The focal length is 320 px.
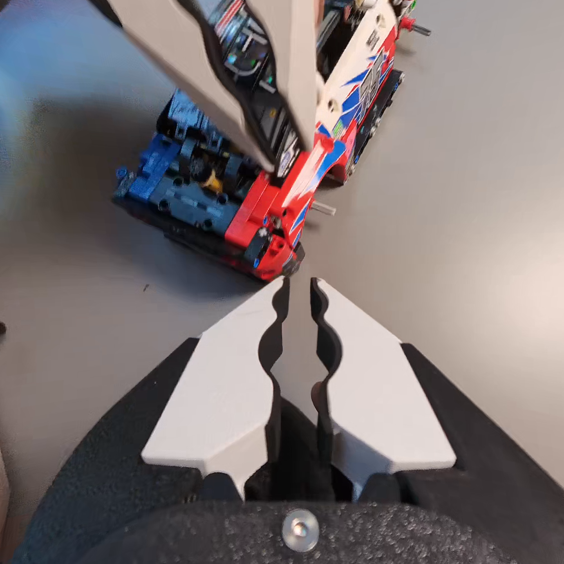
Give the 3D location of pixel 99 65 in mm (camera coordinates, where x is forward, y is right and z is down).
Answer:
(324, -164, -195)

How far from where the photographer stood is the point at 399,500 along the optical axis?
52 millimetres

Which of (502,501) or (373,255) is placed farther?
(373,255)

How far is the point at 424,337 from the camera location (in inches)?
7.07

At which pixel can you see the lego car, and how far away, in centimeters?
(284, 193), 17.7 centimeters

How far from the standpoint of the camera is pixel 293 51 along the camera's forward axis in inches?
4.35

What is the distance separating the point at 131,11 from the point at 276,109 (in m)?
0.076

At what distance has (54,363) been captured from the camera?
0.236 m

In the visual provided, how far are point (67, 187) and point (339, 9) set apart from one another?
0.243 metres

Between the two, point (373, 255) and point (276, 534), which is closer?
point (276, 534)

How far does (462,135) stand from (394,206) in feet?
0.221

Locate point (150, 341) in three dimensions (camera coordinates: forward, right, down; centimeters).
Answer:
(22.3, -8.8, 4.3)

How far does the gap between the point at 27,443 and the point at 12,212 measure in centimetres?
18.9

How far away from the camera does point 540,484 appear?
0.464 ft

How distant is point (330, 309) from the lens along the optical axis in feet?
0.355

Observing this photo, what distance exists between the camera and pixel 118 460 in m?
0.063

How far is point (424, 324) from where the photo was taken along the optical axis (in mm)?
182
